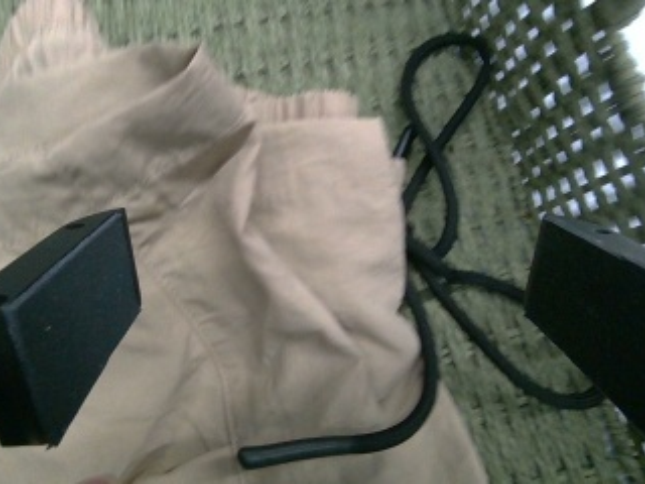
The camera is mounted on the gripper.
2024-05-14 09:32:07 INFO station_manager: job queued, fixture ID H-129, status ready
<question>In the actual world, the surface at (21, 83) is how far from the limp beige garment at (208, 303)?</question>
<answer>approx. 80mm</answer>
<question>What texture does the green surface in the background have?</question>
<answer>It has a woven, basket-like texture.</answer>
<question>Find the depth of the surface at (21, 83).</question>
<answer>approx. 113mm</answer>
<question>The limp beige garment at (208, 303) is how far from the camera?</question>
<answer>approx. 138mm</answer>
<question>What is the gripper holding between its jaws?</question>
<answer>Nothing</answer>
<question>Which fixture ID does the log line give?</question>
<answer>H-129</answer>
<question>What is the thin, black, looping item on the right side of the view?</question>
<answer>Cord</answer>
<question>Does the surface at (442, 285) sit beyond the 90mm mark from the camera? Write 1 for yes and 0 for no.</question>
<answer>1</answer>
